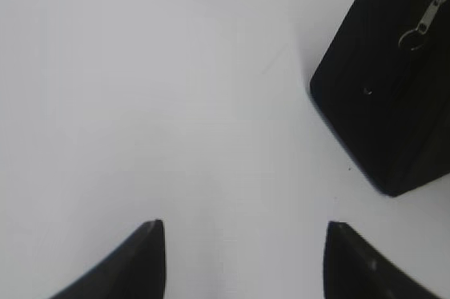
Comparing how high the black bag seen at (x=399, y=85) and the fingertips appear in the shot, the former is higher.
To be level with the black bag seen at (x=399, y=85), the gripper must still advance 22.9 cm.
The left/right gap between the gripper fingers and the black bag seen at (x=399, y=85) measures 13.2 cm to the right.
